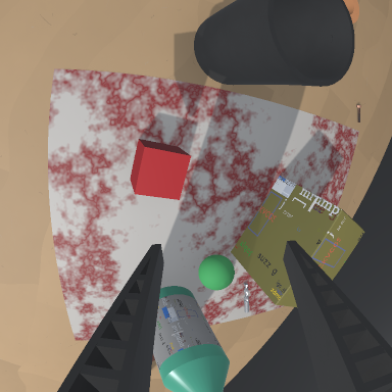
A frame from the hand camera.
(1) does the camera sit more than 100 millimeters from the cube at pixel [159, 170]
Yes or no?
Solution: Yes.
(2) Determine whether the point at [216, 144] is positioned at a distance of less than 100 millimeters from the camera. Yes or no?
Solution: No.
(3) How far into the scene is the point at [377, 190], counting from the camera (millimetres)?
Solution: 622 millimeters.
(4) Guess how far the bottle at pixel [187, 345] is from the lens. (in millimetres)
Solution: 201 millimeters.
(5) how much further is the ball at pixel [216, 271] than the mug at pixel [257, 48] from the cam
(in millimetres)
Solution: 131 millimeters.
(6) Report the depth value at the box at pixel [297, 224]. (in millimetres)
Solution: 224 millimeters.
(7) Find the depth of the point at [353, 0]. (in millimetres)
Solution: 193 millimeters.
